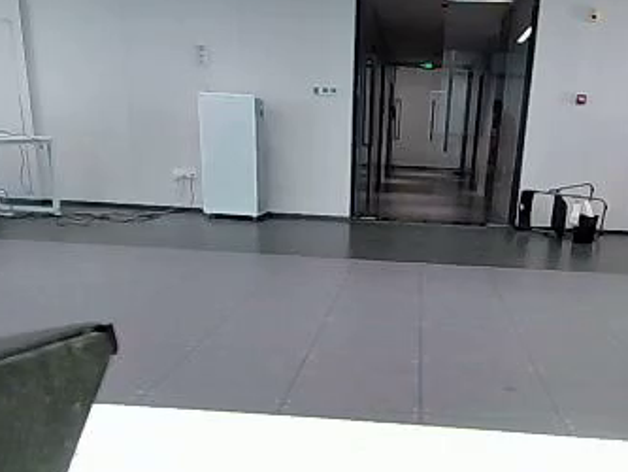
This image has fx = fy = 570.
1. Estimate the camera's range to point <87, 348>. A rough figure will do. Reply in plain English.
Roughly 9 cm.
2. How much distance lies between point <538, 444> and point <87, 348>, point to point? A rough figure will do. Reply in plain English.
I'd say 35 cm.
3. More than 20 cm between the camera and point <100, 363>? (Y/N)
N
4. Need the camera-distance difference: point <104, 357> minus point <25, 452>. A rough figure will do. Reply in plain English.
Just about 2 cm.
5. Could you tell me how far apart point <100, 363> and point <25, 452> really are? A rough figure will do. Reply in plain English.
My estimate is 2 cm.
6. Next: depth of point <193, 471> minus depth of point <70, 433>. A rough figure will do. Reply in plain English.
Depth difference is 25 cm.
7. What is the depth value of point <538, 444>? A rough figure will do. Reply in plain English.
I'd estimate 36 cm.
